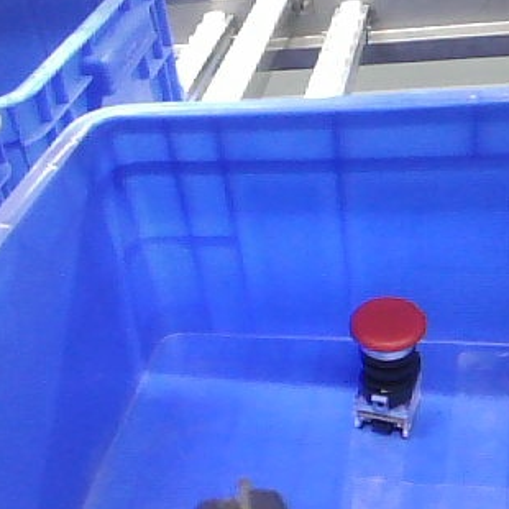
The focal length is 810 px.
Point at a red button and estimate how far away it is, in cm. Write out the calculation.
Position in the image: (385, 322)
Endpoints: (352, 325), (426, 325)
Apparent size = 426 - 352 = 74 px
True size ≈ 3.7 cm
Depth = focal length × true size / apparent size = 810 × 3.7 / 74 = 40.5 cm
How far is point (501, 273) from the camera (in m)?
0.453
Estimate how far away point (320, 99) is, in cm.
42.2
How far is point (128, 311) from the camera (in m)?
0.499
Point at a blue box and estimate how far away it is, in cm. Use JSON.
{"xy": [133, 347], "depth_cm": 50.9}
